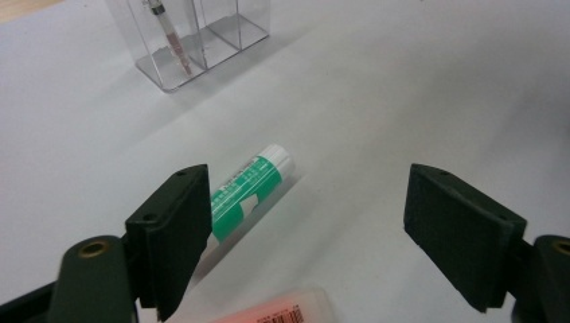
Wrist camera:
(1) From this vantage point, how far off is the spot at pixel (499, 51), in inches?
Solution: 12.1 in
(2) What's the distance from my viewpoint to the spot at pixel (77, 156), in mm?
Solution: 215 mm
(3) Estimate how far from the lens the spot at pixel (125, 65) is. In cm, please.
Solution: 27.1 cm
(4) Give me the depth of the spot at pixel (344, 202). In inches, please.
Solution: 8.0 in
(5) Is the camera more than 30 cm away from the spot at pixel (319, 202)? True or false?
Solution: false
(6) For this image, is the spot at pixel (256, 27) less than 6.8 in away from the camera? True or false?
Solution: false
